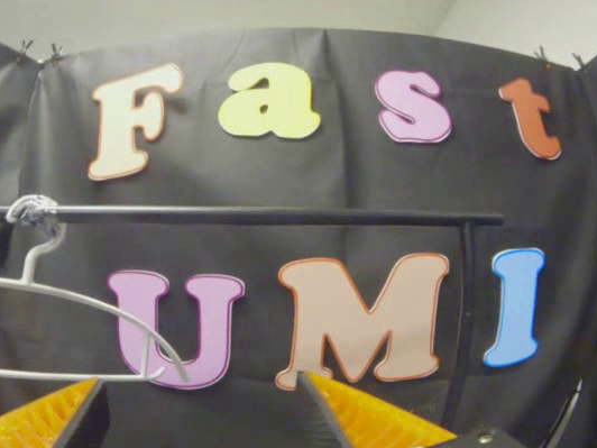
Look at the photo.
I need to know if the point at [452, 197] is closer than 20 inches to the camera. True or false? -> False.
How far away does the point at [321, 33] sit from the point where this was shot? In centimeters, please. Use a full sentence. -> The camera sees the point at [321, 33] at a depth of 91.9 centimeters.
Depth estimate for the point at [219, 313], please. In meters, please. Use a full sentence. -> From the viewpoint of this photo, the point at [219, 313] is 0.703 meters away.
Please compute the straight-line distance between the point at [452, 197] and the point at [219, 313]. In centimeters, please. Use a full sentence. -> The distance from the point at [452, 197] to the point at [219, 313] is 60.2 centimeters.
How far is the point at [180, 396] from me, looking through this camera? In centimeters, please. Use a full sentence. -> Seen from the camera, the point at [180, 396] lies at a depth of 67.5 centimeters.
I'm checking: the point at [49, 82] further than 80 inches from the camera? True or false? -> False.
